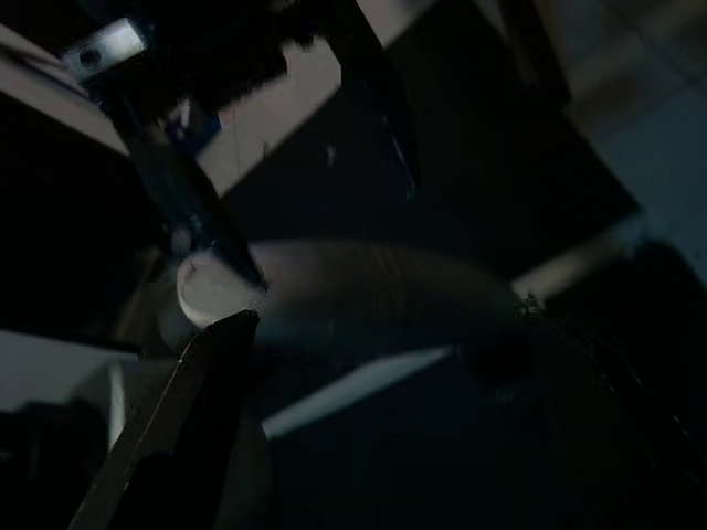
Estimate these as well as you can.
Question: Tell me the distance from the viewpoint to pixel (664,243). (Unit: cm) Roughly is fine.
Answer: 73 centimetres

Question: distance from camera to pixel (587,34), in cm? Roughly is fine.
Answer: 95 centimetres

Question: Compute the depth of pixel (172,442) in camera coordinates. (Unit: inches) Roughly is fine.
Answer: 3 inches

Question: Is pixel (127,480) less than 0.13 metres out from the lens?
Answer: yes

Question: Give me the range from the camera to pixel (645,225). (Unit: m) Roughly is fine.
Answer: 0.76 metres

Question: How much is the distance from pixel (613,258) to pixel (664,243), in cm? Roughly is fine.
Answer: 8 centimetres

